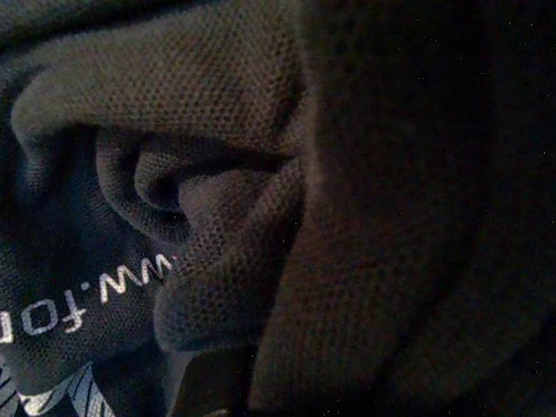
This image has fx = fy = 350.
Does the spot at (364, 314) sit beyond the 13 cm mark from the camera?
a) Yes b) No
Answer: b
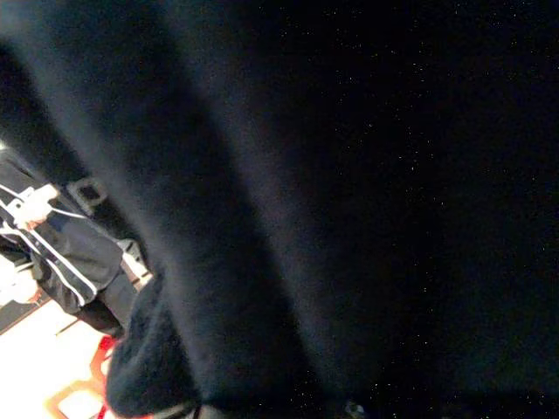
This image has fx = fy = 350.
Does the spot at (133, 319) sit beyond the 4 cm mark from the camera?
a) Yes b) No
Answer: a
